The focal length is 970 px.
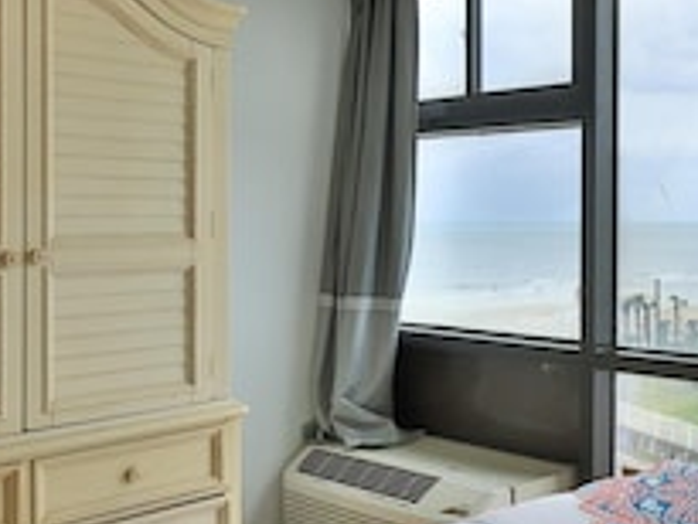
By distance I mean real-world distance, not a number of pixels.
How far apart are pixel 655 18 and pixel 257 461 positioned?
2141 mm

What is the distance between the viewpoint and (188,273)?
283cm

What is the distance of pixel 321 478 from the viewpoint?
3.64 meters

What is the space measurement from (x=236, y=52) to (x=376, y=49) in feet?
1.63

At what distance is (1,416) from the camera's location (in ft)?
8.38

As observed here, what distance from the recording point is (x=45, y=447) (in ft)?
8.46

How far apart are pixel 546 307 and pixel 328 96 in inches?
47.5

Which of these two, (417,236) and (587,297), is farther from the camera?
(417,236)

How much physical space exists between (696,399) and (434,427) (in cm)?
116

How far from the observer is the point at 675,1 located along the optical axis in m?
2.99

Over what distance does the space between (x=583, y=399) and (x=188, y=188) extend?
1.44 metres

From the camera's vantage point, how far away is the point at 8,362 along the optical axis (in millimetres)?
2546

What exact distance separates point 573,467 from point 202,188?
1534 millimetres

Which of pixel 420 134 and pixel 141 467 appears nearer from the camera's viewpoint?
pixel 141 467

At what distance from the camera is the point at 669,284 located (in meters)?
3.06

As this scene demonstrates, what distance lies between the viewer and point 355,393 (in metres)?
3.83

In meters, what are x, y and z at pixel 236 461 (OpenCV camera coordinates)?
(-0.28, 0.56, 2.93)

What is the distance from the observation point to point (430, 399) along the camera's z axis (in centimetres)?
385

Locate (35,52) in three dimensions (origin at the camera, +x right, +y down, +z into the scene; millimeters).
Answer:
(-699, -500, 2542)

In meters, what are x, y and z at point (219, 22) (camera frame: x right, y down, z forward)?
(-0.33, -0.67, 2.83)

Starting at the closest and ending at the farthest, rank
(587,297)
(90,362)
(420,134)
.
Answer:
1. (90,362)
2. (587,297)
3. (420,134)

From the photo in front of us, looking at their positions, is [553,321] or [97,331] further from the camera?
[553,321]

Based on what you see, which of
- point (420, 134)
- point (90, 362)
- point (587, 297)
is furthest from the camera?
point (420, 134)
